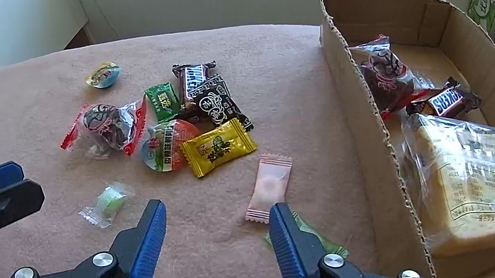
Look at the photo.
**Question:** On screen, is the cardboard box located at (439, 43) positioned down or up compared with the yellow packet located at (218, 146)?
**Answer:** Up

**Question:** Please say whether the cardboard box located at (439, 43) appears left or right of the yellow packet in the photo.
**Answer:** Right

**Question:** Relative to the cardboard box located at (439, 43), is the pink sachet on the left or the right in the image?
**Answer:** Left

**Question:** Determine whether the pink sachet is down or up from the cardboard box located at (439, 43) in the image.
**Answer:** Down

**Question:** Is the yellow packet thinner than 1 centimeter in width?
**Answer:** No

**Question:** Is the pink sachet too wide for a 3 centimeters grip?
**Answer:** No

